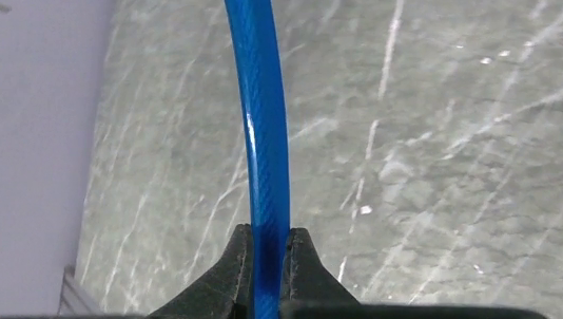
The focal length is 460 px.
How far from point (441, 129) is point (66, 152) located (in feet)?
1.944

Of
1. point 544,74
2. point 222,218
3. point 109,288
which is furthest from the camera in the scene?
point 109,288

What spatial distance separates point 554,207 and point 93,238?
0.611 meters

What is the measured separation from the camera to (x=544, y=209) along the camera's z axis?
23.3 cm

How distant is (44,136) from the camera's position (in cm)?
67.3

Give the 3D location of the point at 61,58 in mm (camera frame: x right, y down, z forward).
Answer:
(-314, -143, 668)

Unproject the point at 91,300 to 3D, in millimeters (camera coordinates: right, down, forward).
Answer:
(-275, 204, 660)

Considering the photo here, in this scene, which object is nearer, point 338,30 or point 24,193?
point 338,30

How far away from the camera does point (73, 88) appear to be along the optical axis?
685mm

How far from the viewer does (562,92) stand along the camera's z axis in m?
0.232

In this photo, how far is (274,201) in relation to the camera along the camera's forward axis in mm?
131

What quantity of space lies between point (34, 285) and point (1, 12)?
1.302ft

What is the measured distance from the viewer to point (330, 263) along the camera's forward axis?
336mm

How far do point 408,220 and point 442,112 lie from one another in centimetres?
7.1

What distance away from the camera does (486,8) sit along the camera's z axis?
267 millimetres

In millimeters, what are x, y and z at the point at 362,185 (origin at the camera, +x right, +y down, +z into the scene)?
(57, 18, 322)

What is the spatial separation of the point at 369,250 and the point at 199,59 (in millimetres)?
289

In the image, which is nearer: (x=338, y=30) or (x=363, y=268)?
(x=363, y=268)

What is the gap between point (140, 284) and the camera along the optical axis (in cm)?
55.1

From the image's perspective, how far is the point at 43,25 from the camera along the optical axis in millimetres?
646

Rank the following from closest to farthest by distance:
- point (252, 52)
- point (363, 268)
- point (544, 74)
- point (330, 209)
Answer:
point (252, 52)
point (544, 74)
point (363, 268)
point (330, 209)

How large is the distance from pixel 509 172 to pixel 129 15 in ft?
1.799

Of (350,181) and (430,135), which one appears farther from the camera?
(350,181)
